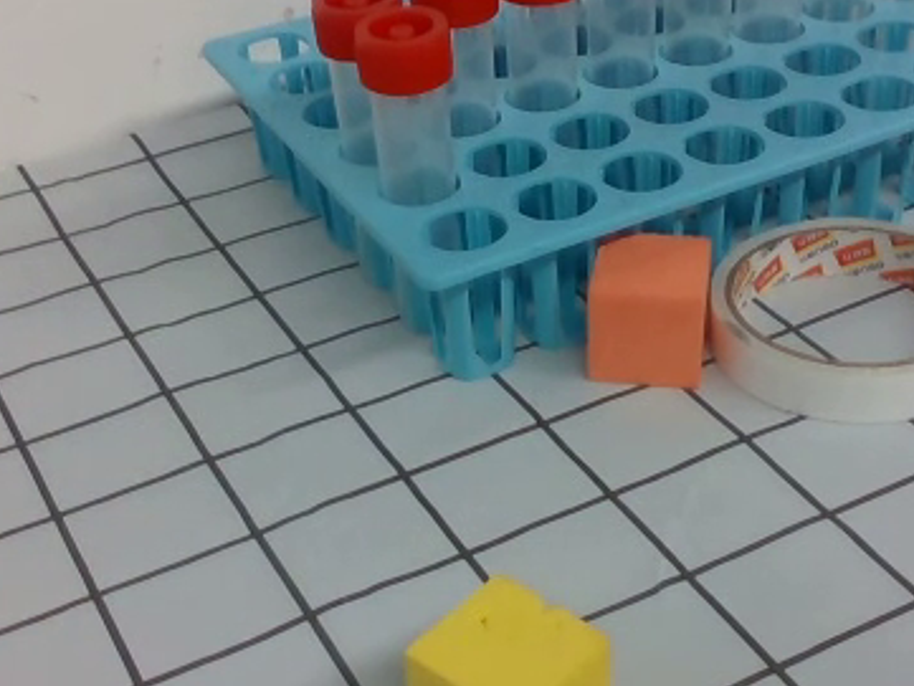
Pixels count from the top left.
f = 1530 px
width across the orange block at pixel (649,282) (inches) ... 1.5
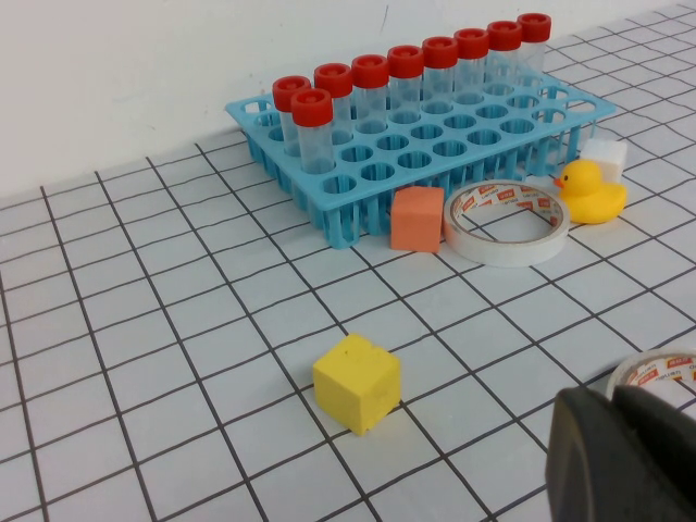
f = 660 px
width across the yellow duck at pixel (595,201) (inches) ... 1.4
